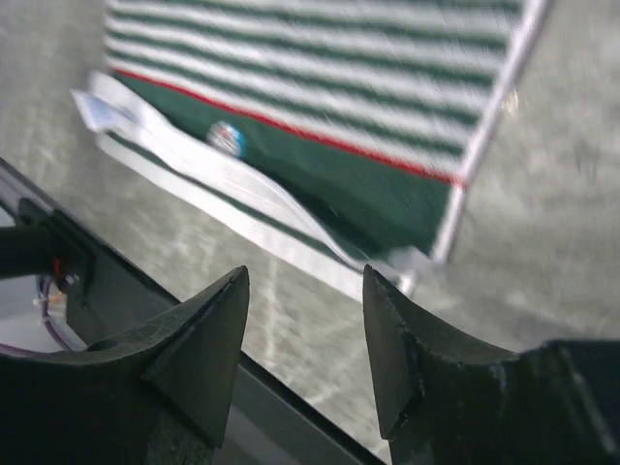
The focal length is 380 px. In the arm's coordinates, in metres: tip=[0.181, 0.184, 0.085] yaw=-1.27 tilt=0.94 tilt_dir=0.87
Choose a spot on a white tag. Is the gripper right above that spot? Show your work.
White tag: at (100, 116)
Going straight down, the gripper lands at: (394, 250)
Error right in the image ≈ -0.229 m
Error up in the image ≈ 0.089 m
Image right, in the arm's axes = (cos(yaw), sin(yaw)) = (cos(-1.27), sin(-1.27)) = (0.296, -0.955)
Image up, in the arm's axes = (-sin(yaw), cos(yaw)) = (0.955, 0.296)
Move = error right × image right + error up × image up = -0.229 × (0.296, -0.955) + 0.089 × (0.955, 0.296) = (0.017, 0.245) m
Goal = tip + move = (0.181, 0.184) + (0.017, 0.245) = (0.198, 0.429) m
Distance to move = √(0.017² + 0.245²) = 0.246 m
Lined up (within 0.02 m)? 0.246 ≥ 0.02, so no
